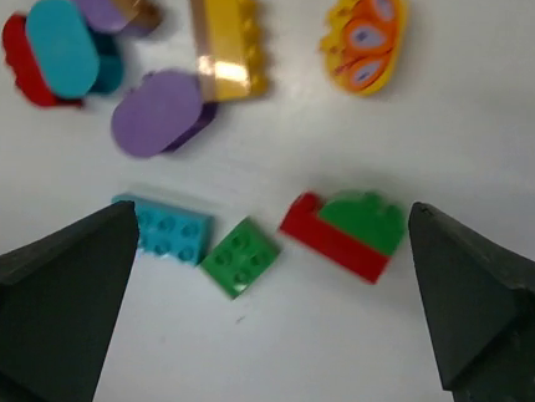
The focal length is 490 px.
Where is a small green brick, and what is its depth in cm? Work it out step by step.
Location: (239, 257)
Edges: (216, 282), (266, 232)
Size in pixels = sqrt((266 - 216)^2 + (282 - 232)^2) = 71 px
True size: about 4.4 cm
Distance from the camera = focal length * true size / size in pixels = 490 * 4.4 / 71 = 30.4 cm
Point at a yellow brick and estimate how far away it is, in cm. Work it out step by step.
Location: (227, 41)
Edges: (209, 45), (259, 38)
Size in pixels = sqrt((259 - 209)^2 + (45 - 38)^2) = 50 px
True size: about 3.0 cm
Distance from the camera = focal length * true size / size in pixels = 490 * 3.0 / 50 = 29.4 cm
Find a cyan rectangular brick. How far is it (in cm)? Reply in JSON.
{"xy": [166, 227], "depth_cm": 30.6}
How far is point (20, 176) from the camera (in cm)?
34.2
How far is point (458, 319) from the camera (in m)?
0.106
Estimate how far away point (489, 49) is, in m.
0.281
